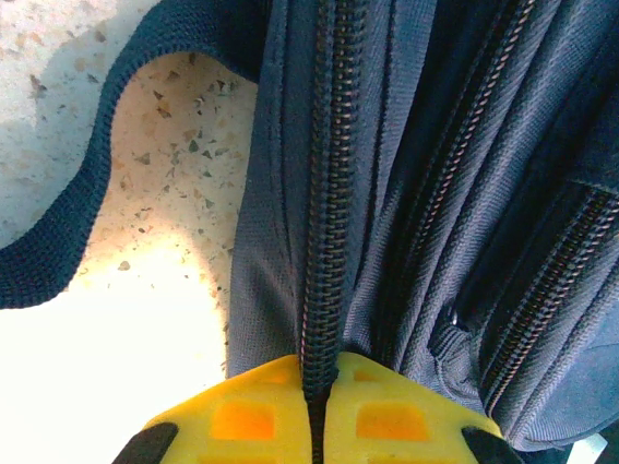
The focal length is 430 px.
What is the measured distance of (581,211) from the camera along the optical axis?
0.077 m

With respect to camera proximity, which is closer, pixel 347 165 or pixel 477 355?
pixel 347 165

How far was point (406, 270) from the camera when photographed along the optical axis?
89mm

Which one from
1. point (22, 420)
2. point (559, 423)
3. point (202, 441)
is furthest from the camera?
point (559, 423)

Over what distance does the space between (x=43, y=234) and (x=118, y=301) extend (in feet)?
0.083

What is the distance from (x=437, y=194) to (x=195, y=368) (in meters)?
0.086

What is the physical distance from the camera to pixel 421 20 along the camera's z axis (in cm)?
6.8

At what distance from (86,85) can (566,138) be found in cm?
9.3

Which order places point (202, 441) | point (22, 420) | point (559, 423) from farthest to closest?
point (559, 423)
point (22, 420)
point (202, 441)

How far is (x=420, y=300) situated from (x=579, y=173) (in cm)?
3.9

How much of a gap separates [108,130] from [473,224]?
2.92 inches

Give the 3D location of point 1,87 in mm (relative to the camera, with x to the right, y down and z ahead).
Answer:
(-54, -25, 73)

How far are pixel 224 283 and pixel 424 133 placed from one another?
0.069 metres

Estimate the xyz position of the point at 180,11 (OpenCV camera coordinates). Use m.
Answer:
(-0.025, -0.043, 0.082)

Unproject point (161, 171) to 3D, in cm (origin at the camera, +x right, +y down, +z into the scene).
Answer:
(-3.4, -1.4, 9.7)

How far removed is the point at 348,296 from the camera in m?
0.077

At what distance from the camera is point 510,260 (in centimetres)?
8.7

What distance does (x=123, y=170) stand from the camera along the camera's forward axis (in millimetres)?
92

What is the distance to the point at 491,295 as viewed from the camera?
90 millimetres

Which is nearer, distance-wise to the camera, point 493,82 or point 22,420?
point 493,82

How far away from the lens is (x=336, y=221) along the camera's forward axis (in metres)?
0.070

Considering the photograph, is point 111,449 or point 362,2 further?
point 111,449

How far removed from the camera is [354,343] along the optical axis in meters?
0.097
